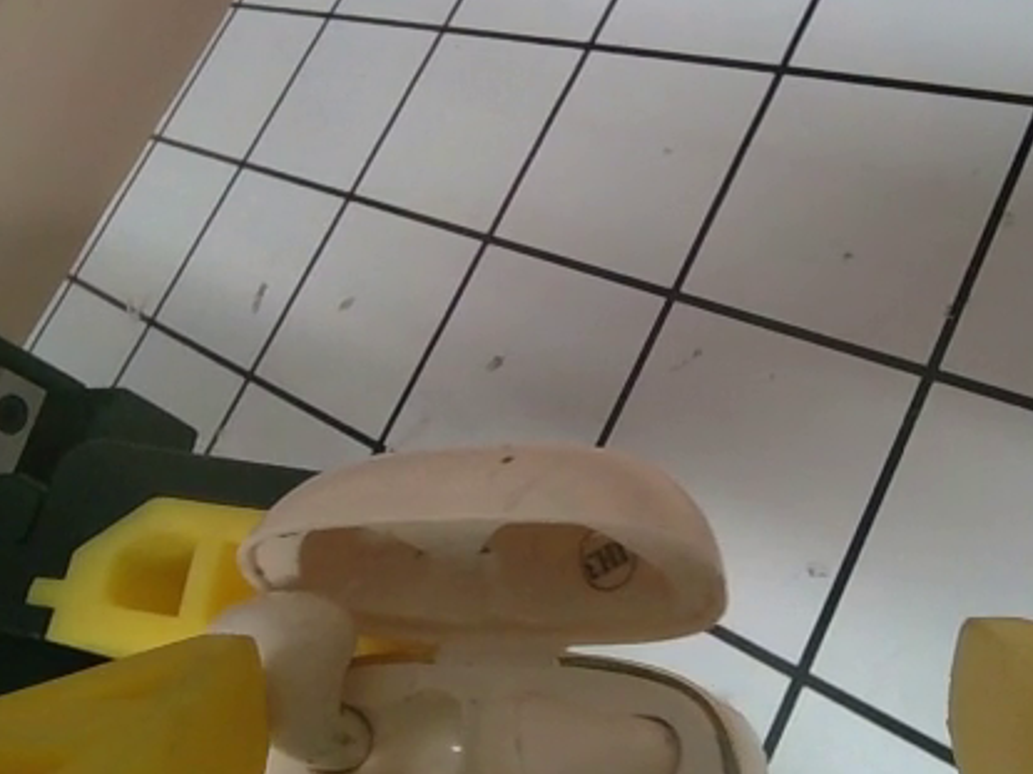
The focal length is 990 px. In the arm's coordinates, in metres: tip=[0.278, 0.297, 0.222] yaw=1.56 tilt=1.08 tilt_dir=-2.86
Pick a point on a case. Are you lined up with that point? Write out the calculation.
Case: pixel (538, 767)
Spot straight below the gripper: (662, 698)
Gap right in the image ≈ -0.013 m
Gap up in the image ≈ -0.006 m
Image right, in the arm's axes = (cos(yaw), sin(yaw)) = (cos(1.56), sin(1.56)) = (0.011, 1.000)
Image up, in the arm's axes = (-sin(yaw), cos(yaw)) = (-1.000, 0.011)
Move = gap right × image right + gap up × image up = -0.013 × (0.011, 1.000) + (-0.006) × (-1.000, 0.011) = (0.006, -0.013) m
Target = tip + move = (0.278, 0.297) + (0.006, -0.013) = (0.284, 0.284) m
Distance to move = √(0.006² + (-0.013)²) = 0.014 m
Lined up (within 0.02 m)? 0.014 < 0.02, so yes
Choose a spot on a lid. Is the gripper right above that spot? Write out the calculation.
Lid: pixel (499, 543)
Spot straight below the gripper: (662, 698)
Gap right in the image ≈ -0.013 m
Gap up in the image ≈ 0.016 m
Image right, in the arm's axes = (cos(yaw), sin(yaw)) = (cos(1.56), sin(1.56)) = (0.011, 1.000)
Image up, in the arm's axes = (-sin(yaw), cos(yaw)) = (-1.000, 0.011)
Move = gap right × image right + gap up × image up = -0.013 × (0.011, 1.000) + 0.016 × (-1.000, 0.011) = (-0.016, -0.013) m
Target = tip + move = (0.278, 0.297) + (-0.016, -0.013) = (0.262, 0.284) m
Distance to move = √((-0.016)² + (-0.013)²) = 0.021 m
Lined up (within 0.02 m)? 0.021 ≥ 0.02, so no
